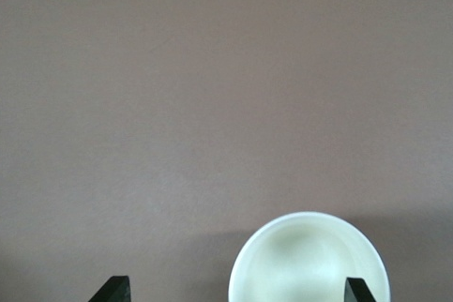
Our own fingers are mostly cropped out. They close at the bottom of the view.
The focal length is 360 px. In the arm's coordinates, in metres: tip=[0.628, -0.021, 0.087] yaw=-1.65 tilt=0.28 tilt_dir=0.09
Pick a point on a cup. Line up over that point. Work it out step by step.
Cup: at (293, 267)
Where the gripper would land: (242, 288)
Gap right in the picture ≈ 0.028 m
Gap up in the picture ≈ 0.007 m
Picture right, in the arm's axes = (cos(yaw), sin(yaw)) = (cos(-1.65), sin(-1.65)) = (-0.079, -0.997)
Picture up, in the arm's axes = (-sin(yaw), cos(yaw)) = (0.997, -0.079)
Move = gap right × picture right + gap up × picture up = 0.028 × (-0.079, -0.997) + 0.007 × (0.997, -0.079) = (0.005, -0.028) m
Goal = tip + move = (0.628, -0.021) + (0.005, -0.028) = (0.633, -0.049) m
Length of the move = √(0.005² + (-0.028)²) = 0.028 m
Lined up before moving (within 0.02 m)? 0.028 ≥ 0.02, so no
